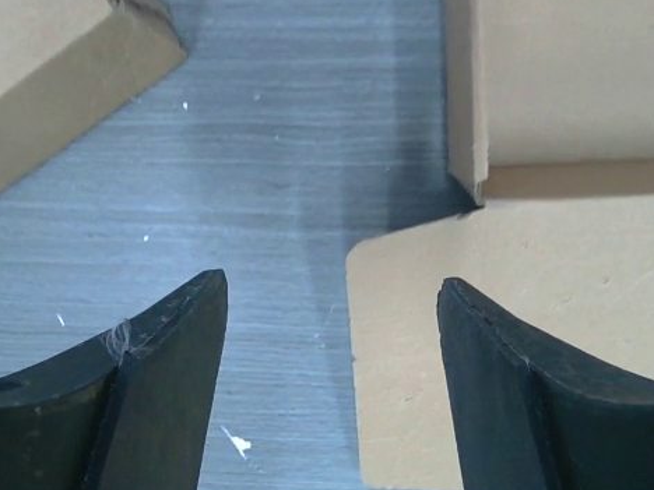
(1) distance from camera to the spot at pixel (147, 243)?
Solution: 29.2 cm.
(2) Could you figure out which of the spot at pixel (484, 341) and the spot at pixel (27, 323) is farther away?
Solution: The spot at pixel (27, 323).
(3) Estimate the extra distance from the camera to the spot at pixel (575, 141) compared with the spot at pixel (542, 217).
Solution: 4.1 cm.
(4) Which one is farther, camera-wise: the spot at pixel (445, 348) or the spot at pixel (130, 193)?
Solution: The spot at pixel (130, 193).
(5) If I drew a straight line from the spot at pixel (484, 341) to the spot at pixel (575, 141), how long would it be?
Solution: 19.9 cm.
